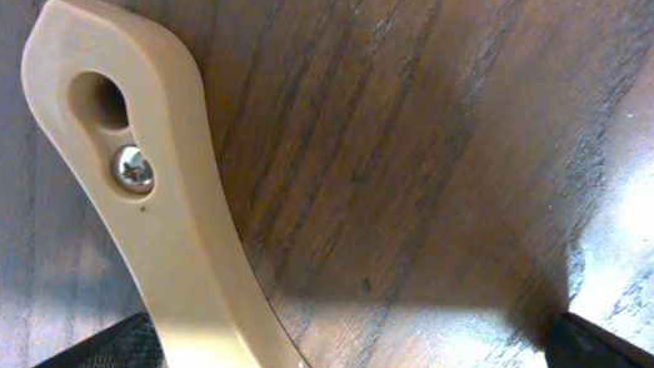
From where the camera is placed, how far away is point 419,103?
3.04 inches

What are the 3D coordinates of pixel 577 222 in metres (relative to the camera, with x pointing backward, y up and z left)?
(-0.080, -0.008, -0.052)

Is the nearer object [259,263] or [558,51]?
[558,51]

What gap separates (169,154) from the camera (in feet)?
0.24

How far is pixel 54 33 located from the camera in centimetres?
7.0

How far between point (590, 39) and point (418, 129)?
0.03 meters

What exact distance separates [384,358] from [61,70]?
90 mm

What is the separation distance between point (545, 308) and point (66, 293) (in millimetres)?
117

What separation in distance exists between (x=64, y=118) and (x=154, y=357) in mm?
57

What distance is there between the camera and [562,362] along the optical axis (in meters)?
0.09

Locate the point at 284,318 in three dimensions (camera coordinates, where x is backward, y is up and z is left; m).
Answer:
(-0.099, -0.033, 0.010)

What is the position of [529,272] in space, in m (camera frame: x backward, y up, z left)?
(-0.086, -0.019, -0.045)

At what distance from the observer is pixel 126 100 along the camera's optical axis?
7.1 cm

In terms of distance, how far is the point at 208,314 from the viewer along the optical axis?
0.272 feet

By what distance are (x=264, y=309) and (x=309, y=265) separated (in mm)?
16

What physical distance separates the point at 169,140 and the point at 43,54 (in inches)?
0.98

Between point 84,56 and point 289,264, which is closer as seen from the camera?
point 84,56

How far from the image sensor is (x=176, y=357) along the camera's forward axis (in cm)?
8.8

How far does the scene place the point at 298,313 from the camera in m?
0.10

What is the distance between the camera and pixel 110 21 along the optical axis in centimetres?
6.8
